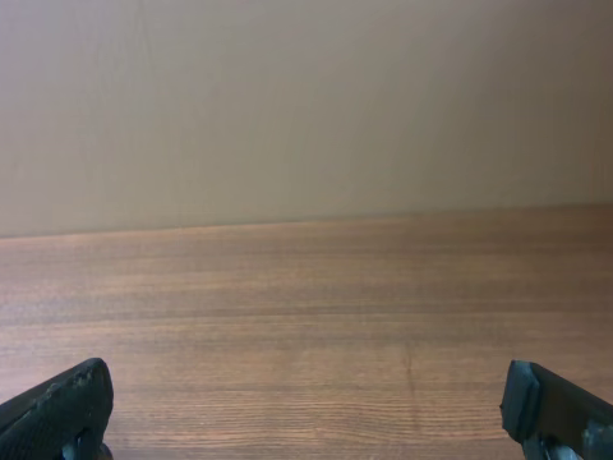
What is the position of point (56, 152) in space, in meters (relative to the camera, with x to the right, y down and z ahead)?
(-0.364, -0.113, 0.606)

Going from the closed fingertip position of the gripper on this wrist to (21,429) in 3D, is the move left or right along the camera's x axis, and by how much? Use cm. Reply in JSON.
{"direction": "left", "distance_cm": 4.7}

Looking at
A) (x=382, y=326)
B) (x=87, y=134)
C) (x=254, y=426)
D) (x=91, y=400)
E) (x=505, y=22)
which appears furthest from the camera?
(x=87, y=134)

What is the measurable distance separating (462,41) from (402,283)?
32.2 centimetres

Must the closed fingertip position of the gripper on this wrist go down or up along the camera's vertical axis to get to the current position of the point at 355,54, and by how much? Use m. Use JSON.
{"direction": "up", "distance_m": 0.263}

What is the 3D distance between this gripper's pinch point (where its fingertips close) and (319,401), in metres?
0.25

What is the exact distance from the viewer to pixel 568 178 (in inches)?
23.64

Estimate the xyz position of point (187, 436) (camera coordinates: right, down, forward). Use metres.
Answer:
(-0.087, 0.151, 0.304)

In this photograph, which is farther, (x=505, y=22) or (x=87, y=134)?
(x=87, y=134)

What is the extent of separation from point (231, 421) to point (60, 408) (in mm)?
263

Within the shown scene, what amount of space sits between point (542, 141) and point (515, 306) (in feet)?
0.96

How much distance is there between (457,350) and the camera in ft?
1.18

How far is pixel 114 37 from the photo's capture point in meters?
0.54

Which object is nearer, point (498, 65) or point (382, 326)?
point (382, 326)

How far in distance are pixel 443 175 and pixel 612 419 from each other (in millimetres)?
571

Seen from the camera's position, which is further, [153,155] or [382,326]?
[153,155]

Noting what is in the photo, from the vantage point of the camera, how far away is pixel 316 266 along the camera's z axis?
0.51 meters

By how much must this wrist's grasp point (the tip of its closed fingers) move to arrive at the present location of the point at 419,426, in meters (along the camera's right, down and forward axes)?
(0.080, 0.107, 0.201)

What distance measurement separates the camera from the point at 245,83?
1.825 feet

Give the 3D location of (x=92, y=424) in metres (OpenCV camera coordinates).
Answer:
(-0.045, 0.041, 0.087)

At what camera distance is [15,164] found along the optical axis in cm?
61.6

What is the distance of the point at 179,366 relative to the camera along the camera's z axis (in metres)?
0.37

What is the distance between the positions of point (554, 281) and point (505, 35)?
31.5 cm

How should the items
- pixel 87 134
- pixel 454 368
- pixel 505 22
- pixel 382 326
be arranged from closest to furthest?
pixel 454 368 → pixel 382 326 → pixel 505 22 → pixel 87 134

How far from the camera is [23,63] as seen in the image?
1.811ft

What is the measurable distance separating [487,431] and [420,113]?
0.41 metres

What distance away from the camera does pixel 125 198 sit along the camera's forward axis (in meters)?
0.64
